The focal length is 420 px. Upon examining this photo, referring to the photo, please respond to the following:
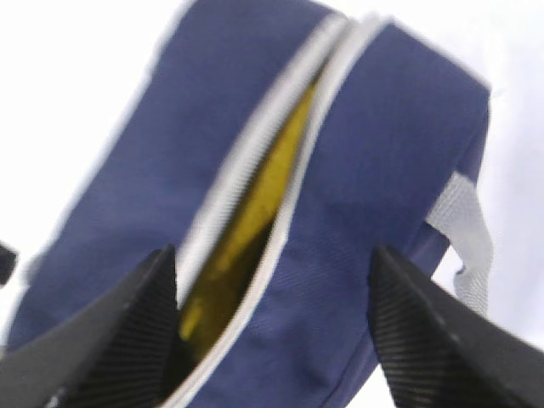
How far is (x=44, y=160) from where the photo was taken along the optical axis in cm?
40.1

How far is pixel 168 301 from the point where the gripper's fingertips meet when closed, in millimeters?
29

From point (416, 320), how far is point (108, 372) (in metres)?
0.061

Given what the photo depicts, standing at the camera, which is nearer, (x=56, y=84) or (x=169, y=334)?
(x=169, y=334)

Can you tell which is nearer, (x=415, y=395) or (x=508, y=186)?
(x=415, y=395)

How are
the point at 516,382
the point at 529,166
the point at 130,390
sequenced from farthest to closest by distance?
the point at 529,166, the point at 130,390, the point at 516,382

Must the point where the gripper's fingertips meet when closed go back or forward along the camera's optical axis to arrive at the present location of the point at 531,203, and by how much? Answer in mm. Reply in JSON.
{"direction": "forward", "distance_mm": 203}

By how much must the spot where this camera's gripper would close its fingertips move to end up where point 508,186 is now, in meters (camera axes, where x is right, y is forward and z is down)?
(0.185, 0.208, -0.027)

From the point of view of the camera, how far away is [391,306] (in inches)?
4.02

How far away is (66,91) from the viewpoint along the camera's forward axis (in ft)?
1.335

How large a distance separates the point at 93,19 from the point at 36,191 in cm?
17.6

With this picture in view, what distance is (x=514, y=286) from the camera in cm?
32.1

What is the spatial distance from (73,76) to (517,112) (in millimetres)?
398

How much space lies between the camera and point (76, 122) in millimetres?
400

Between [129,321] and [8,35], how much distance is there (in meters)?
0.459

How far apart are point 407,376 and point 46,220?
38.8 centimetres

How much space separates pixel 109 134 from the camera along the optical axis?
395mm

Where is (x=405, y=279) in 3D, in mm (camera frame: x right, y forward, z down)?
(30, 97, 21)

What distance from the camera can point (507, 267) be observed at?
1.061 ft

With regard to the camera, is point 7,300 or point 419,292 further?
point 7,300

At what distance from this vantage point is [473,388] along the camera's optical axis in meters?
0.065

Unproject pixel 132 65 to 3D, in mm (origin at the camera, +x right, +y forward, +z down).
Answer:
(-136, 403, -118)

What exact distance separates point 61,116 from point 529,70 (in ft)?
1.357

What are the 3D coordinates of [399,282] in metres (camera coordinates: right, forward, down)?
(0.029, 0.098, 0.022)

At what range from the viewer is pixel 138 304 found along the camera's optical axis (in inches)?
3.54

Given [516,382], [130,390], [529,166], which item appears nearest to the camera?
[516,382]

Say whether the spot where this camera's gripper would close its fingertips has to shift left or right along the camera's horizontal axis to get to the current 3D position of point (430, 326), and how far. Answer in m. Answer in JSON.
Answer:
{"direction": "right", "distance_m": 0.032}
